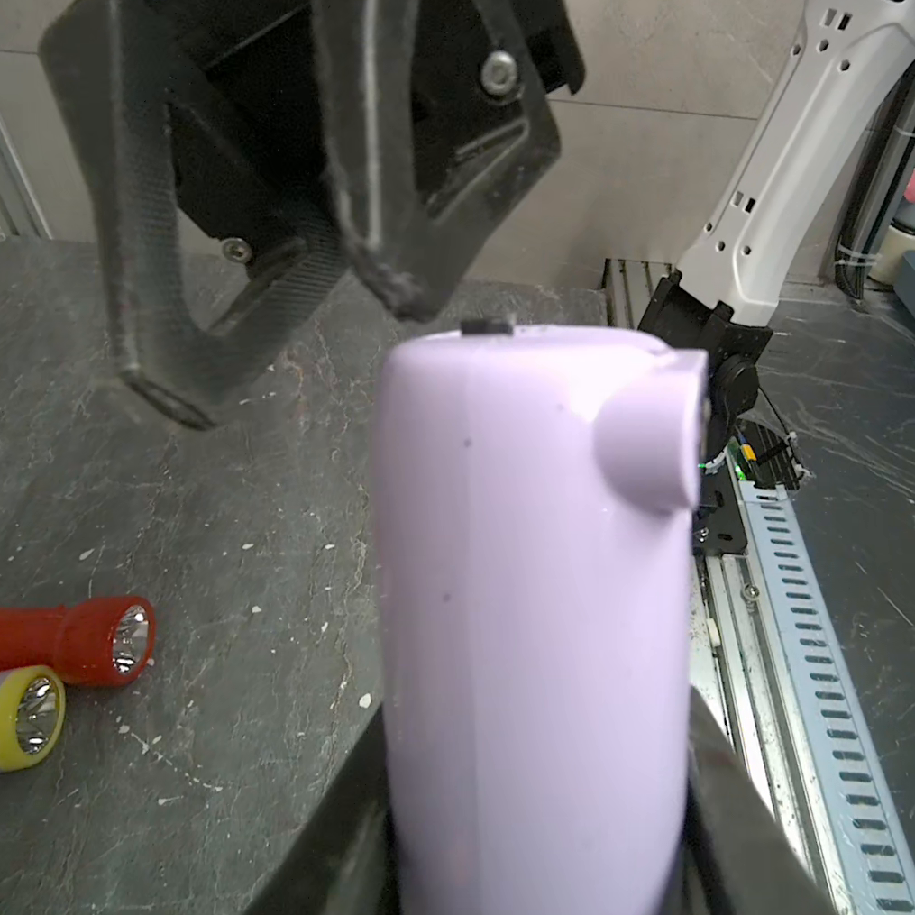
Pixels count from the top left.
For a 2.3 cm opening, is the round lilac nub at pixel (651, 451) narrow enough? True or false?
true

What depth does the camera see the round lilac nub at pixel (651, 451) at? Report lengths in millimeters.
58 mm

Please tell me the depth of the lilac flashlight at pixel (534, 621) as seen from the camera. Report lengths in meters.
0.061 m

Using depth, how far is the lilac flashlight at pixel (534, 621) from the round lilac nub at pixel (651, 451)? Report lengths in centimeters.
2.0 cm

